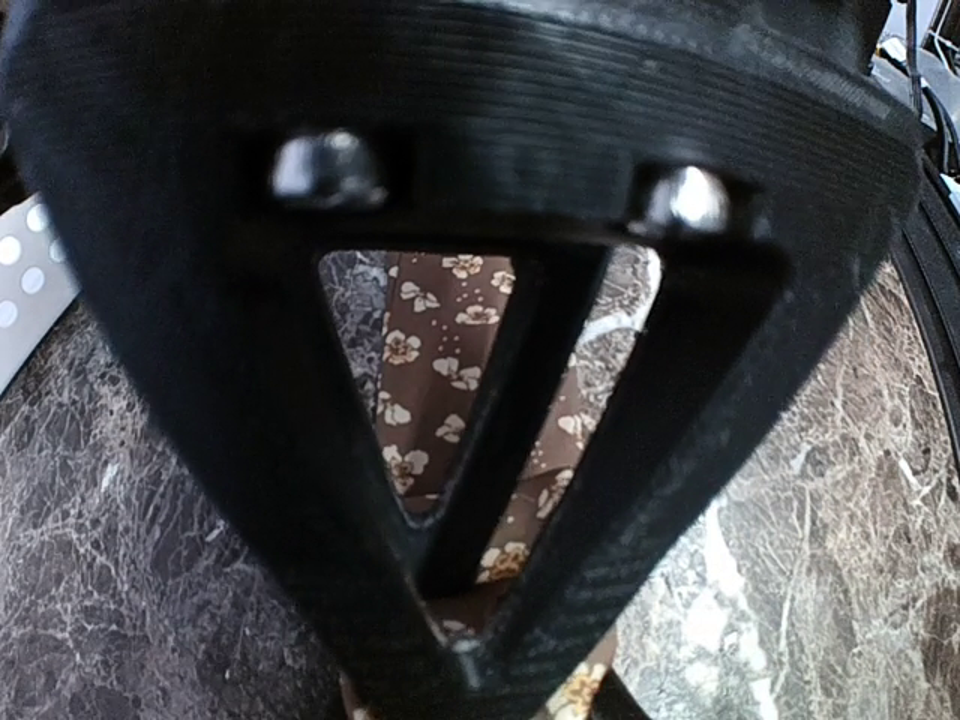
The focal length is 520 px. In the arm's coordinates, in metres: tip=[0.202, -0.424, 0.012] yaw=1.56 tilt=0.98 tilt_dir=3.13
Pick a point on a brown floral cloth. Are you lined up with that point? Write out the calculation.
Brown floral cloth: pixel (444, 300)
Where the gripper would land, going straight down: (479, 635)
Offset right in the image ~ -0.008 m
Offset up in the image ~ 0.087 m
Image right, in the arm's axes = (cos(yaw), sin(yaw)) = (cos(1.56), sin(1.56)) = (0.011, 1.000)
Image up, in the arm's axes = (-sin(yaw), cos(yaw)) = (-1.000, 0.011)
Move = offset right * image right + offset up * image up = -0.008 * (0.011, 1.000) + 0.087 * (-1.000, 0.011) = (-0.087, -0.007) m
New position = tip + move = (0.202, -0.424) + (-0.087, -0.007) = (0.115, -0.431) m
Length of the move = sqrt((-0.087)**2 + (-0.007)**2) = 0.087 m
Lined up (within 0.02 m)? 0.087 >= 0.02, so no
